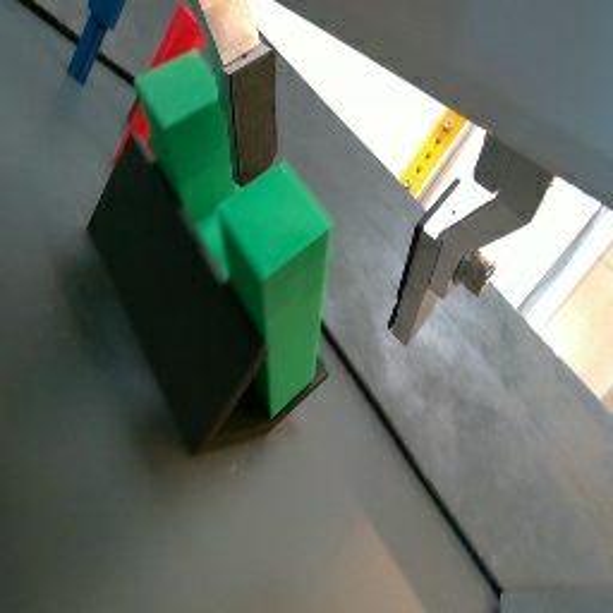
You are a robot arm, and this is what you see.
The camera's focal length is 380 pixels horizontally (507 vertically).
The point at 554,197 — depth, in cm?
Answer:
46.8 centimetres.
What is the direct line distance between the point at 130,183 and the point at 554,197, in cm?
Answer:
49.7 centimetres.
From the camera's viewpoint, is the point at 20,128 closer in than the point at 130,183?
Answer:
No.
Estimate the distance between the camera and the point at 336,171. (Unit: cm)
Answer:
49.2 centimetres.
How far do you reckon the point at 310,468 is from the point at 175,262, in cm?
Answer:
11.6 centimetres.
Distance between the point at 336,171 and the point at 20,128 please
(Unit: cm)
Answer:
35.1 centimetres.
